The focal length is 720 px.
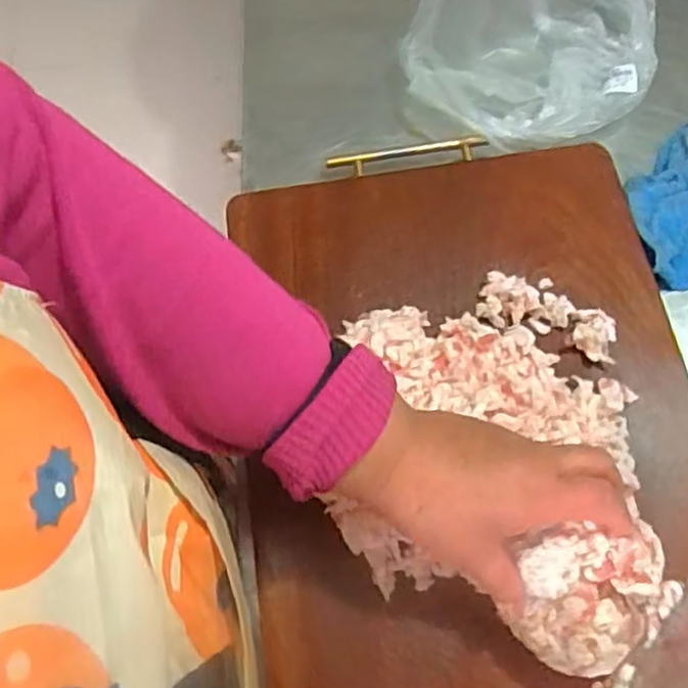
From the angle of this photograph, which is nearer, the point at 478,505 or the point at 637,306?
the point at 478,505

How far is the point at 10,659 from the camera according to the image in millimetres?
172

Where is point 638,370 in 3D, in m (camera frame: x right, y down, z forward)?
(0.219, 0.020, 0.530)

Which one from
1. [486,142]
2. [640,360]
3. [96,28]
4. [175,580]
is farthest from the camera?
[96,28]

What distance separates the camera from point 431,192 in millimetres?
586

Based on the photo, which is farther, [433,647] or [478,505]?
[433,647]

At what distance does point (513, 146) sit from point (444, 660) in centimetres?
40.6

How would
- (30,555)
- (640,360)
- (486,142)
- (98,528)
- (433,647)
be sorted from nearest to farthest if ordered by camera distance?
(30,555) → (98,528) → (433,647) → (640,360) → (486,142)

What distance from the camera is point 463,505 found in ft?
1.25

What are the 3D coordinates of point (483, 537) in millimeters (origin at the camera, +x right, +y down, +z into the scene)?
(75, 103, 391)

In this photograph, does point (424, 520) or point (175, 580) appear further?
point (424, 520)

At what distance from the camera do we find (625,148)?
633 mm

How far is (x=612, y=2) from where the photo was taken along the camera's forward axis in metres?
0.64

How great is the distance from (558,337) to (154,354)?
0.33 meters

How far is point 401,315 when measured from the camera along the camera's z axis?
53.0cm

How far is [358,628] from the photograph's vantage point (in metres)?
0.48

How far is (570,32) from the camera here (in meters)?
0.63

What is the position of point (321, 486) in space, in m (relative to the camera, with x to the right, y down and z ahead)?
(-0.011, 0.070, 0.360)

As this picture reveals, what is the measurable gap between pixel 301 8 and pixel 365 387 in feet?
3.11

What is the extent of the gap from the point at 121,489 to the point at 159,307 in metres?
0.11

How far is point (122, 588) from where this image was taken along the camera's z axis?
21.0 cm

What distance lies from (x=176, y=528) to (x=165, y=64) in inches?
83.49

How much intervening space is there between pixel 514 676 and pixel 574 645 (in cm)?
7.3
